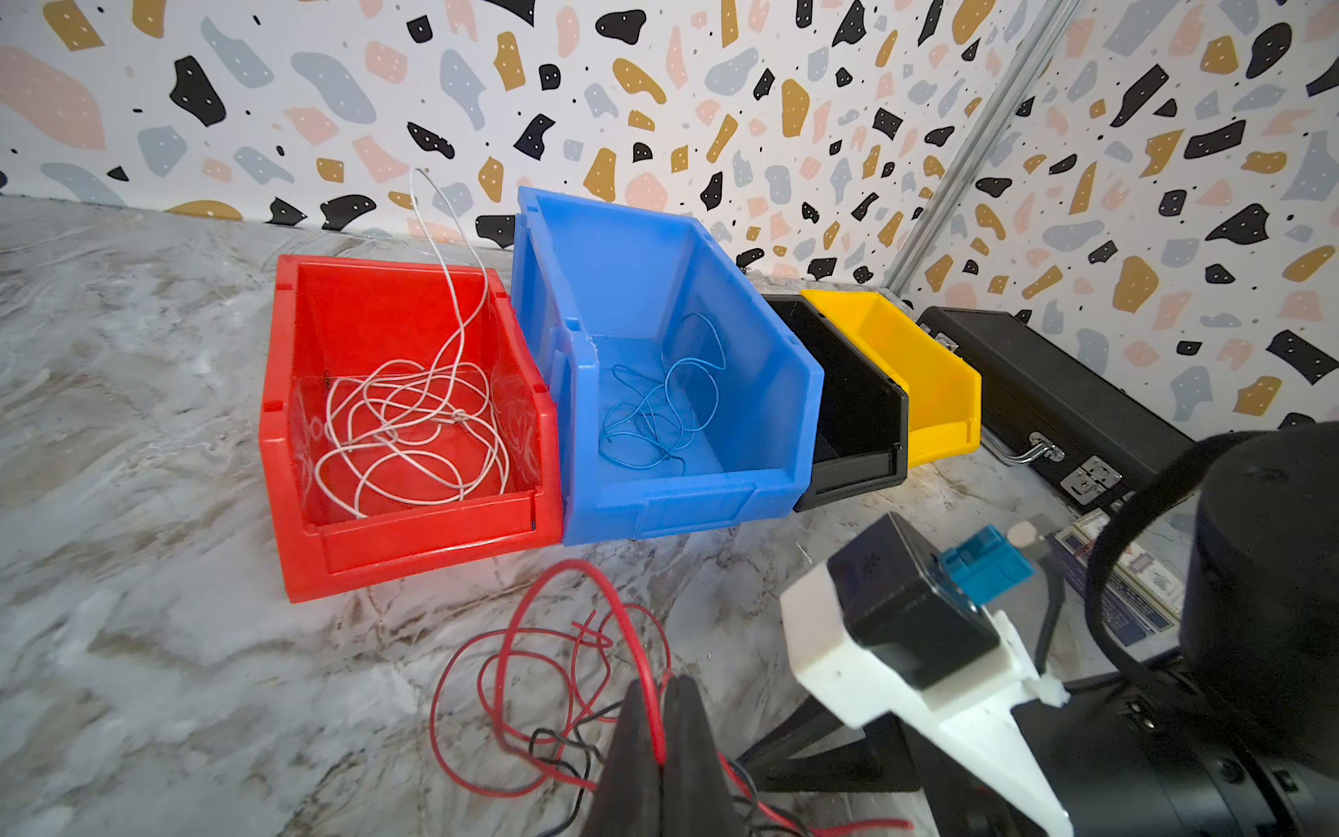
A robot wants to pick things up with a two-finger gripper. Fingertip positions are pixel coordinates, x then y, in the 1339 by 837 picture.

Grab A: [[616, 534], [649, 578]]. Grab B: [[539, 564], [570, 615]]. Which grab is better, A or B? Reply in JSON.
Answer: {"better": "B", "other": "misses"}

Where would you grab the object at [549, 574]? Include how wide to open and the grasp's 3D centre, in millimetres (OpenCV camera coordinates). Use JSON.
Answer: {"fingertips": [[494, 582], [578, 637]], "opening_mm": 47, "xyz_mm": [-59, 77, 221]}

